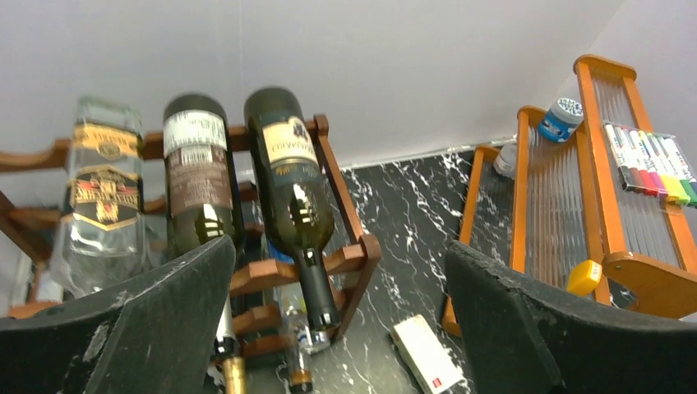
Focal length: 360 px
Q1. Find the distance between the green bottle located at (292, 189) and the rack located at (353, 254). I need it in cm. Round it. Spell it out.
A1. Nine centimetres.

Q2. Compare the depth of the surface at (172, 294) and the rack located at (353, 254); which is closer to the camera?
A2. The surface at (172, 294).

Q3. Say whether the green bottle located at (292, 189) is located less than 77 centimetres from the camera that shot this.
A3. Yes.

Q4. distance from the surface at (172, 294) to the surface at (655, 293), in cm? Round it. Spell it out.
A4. Forty-eight centimetres.

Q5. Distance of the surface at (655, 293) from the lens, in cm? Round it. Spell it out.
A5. Thirty-eight centimetres.

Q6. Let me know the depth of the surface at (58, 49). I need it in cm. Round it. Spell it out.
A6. Forty-seven centimetres.

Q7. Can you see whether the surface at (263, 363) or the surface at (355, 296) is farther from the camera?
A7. The surface at (263, 363).

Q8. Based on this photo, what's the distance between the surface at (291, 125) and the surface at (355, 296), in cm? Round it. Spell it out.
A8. Twenty-two centimetres.

